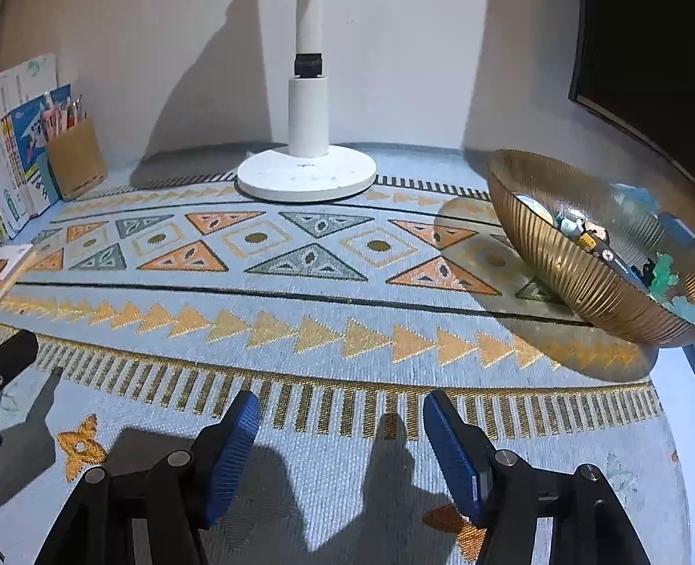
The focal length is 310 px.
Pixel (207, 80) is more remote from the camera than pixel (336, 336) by 0.16 meters.
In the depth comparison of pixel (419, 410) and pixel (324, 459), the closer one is pixel (324, 459).
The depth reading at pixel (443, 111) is 0.42 meters.
